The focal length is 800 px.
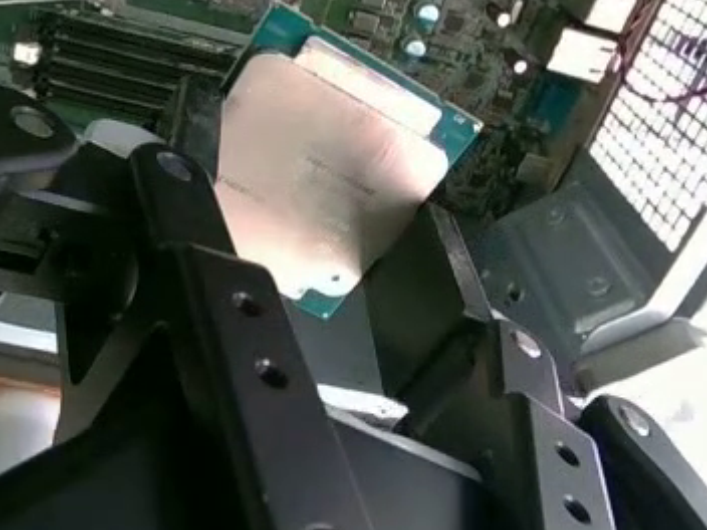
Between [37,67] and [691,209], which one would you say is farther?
[37,67]

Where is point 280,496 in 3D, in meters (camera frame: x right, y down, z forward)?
(-0.006, 0.019, 0.066)

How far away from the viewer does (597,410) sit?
117 millimetres

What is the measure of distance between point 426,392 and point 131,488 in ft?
0.22

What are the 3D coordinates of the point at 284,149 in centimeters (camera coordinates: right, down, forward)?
(-1.2, -2.1, 14.1)

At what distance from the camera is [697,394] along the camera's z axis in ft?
0.86

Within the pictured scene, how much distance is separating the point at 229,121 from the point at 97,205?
0.139 ft

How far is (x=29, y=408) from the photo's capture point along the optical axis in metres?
0.42

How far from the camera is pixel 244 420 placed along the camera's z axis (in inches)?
2.80

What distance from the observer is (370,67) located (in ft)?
0.45

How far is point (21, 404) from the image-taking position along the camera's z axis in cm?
41.7

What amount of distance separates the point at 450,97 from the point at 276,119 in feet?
0.72

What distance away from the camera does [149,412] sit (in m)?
0.08

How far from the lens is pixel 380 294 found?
153 millimetres

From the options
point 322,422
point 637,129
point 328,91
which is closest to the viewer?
point 322,422

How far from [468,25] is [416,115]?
0.20 metres

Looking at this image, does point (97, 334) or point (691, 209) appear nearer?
point (97, 334)

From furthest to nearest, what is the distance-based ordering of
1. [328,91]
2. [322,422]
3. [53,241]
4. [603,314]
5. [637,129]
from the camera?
1. [637,129]
2. [603,314]
3. [328,91]
4. [53,241]
5. [322,422]

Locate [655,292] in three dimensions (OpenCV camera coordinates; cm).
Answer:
(8.7, 0.8, 24.5)

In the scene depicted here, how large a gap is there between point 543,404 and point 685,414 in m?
0.17

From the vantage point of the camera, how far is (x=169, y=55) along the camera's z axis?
0.32m

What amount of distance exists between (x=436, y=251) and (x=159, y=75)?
21.8 cm

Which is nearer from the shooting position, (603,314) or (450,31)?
(603,314)
